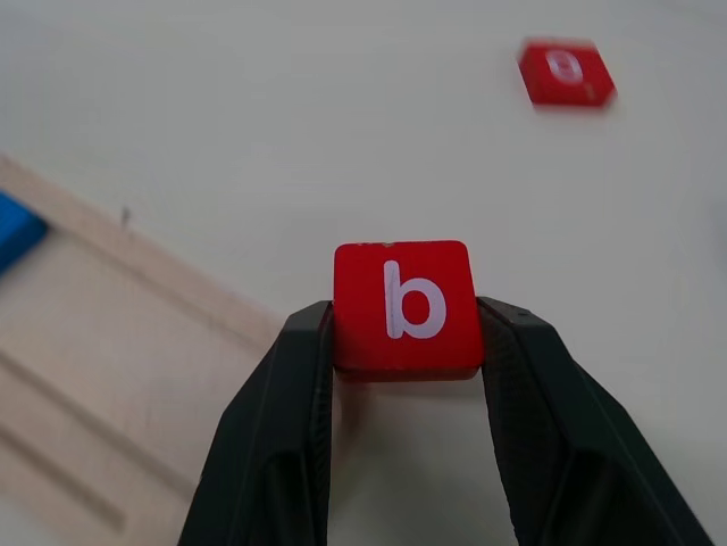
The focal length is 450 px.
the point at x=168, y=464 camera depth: 4.1 in
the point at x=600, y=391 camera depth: 2.7 in
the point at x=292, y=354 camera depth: 2.9 in
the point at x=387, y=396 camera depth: 4.4 in
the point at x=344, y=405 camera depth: 4.4 in
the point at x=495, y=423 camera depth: 3.4 in
